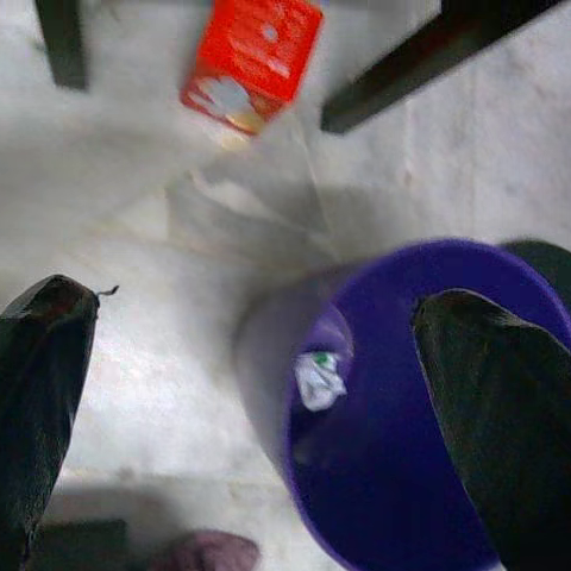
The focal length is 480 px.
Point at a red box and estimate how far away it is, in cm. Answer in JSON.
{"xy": [250, 60], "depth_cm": 50.0}
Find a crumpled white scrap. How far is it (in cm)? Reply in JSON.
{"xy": [317, 378], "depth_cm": 57.2}
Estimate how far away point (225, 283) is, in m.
0.615
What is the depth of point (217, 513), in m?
0.622
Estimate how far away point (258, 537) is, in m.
0.642
